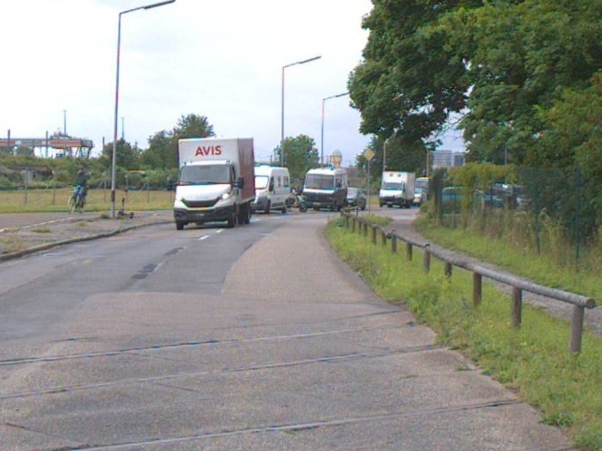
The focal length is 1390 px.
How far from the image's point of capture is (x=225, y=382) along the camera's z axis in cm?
1064

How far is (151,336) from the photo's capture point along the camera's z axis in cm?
1384

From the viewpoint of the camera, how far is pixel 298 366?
1166 cm

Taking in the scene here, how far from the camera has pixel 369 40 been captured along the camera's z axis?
46802mm

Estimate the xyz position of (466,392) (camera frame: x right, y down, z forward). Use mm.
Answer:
(1206, 1165, 10226)

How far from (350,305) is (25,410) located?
8.61 meters

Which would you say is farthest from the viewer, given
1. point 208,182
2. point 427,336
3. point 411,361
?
point 208,182

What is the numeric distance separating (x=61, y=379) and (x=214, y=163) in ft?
123

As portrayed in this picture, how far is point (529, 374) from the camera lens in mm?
10612

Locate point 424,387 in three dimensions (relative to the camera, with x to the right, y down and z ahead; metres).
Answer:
(0.93, 1.16, 10.54)

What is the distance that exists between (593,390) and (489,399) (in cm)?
73

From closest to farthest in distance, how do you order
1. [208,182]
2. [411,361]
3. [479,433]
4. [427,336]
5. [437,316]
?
[479,433], [411,361], [427,336], [437,316], [208,182]

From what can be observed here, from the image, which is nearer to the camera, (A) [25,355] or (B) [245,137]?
(A) [25,355]

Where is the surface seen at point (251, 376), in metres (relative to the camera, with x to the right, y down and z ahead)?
(-0.39, 1.14, 11.04)

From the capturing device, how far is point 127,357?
39.7 ft

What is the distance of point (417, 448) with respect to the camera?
8069 millimetres

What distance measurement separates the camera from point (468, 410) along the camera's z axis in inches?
366

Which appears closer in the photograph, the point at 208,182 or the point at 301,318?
the point at 301,318

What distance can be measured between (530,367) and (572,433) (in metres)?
2.54

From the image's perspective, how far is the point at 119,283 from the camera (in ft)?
66.2

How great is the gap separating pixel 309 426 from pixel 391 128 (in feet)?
139

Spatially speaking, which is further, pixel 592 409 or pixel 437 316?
pixel 437 316

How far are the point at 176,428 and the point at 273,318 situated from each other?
724cm
